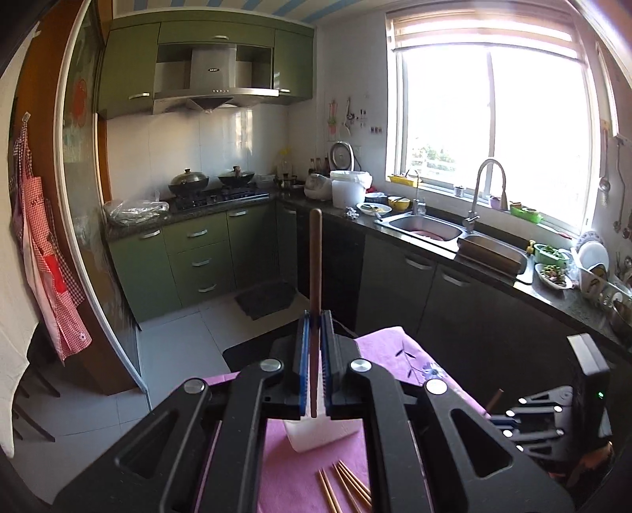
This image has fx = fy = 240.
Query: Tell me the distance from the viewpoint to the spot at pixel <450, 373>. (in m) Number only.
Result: 0.929
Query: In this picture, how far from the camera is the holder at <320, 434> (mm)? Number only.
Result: 297
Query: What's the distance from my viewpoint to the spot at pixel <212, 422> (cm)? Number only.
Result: 6.2
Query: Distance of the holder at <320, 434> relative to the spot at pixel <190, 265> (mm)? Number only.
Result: 1551
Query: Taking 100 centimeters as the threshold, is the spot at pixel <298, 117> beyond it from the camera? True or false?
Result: true
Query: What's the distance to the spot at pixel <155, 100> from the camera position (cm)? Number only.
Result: 106.9
